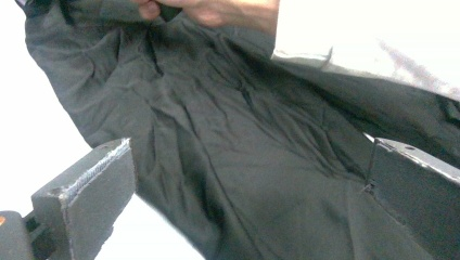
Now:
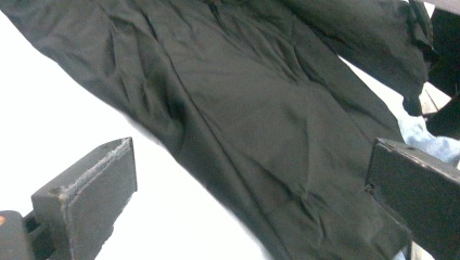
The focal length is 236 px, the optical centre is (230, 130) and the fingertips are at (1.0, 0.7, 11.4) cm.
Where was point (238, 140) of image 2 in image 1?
[276, 245]
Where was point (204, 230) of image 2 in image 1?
out of view
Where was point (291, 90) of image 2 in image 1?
[328, 183]
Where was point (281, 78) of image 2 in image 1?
[317, 169]
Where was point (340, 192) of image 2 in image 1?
out of view
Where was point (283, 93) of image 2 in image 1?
[321, 187]
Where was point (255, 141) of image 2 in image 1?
[295, 246]
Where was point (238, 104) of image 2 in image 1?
[275, 202]
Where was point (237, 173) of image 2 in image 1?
out of view
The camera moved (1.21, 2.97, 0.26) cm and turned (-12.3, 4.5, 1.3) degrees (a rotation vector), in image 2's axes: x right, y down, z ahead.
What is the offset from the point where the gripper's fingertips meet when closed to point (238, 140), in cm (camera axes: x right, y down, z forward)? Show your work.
Same point in image 1: (276, 245)
Lens distortion: small
Without the rotation = (276, 245) rotated by (12.3, -4.5, -1.3) degrees = (256, 186)
Parallax in y = 186 − 140 = 46 px
Pixels from centre = 186 − 130 = 56 px
Depth = (focal length × move down − pixels from centre × move ahead) ÷ parallax = (236 × 2.97 − 56 × 0.26) ÷ 46 = (700.92 − 14.56) ÷ 46 = 686.36 ÷ 46 = 14.9 cm
Right of the camera = (x − centre x) × depth ÷ focal length = (238 − 230) × 14.9 ÷ 236 = 0.5 cm
Down from the camera = (y − centre y) × depth ÷ focal length = (140 − 130) × 14.9 ÷ 236 = 0.6 cm
Offset = (right, down, depth) − fingertips = (0.5, 0.6, 14.9) − (1.0, 0.7, 11.4) = (-0.5, -0.1, 3.5) cm
Would closing now pinch that exact spot? no
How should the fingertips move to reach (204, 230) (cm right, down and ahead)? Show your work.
Same point in image 1: out of view, so can't triangulate
Depth ≈ 12.3 cm
Right of the camera = (x − centre x) × depth ÷ focal length = (204 − 230) × 12.3 ÷ 236 = -1.4 cm
Down from the camera = (y − centre y) × depth ÷ focal length = (230 − 130) × 12.3 ÷ 236 = 5.2 cm
Offset = (right, down, depth) − fingertips = (-1.4, 5.2, 12.3) − (1.0, 0.7, 11.4) = (-2.4, 4.5, 0.9) cm
Would closing now pinch that exact spot? no
